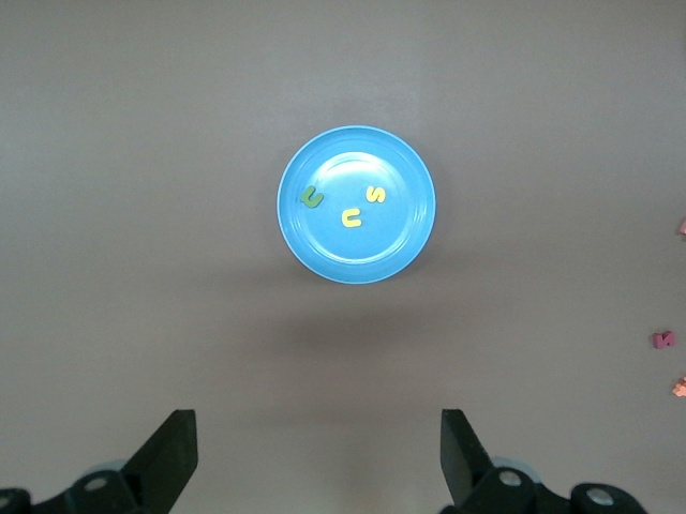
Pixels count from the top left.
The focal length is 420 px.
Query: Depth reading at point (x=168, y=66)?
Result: 51.0 cm.
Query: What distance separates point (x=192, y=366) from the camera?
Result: 58.9 cm.
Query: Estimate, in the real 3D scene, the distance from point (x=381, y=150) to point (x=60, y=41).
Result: 41.5 cm.
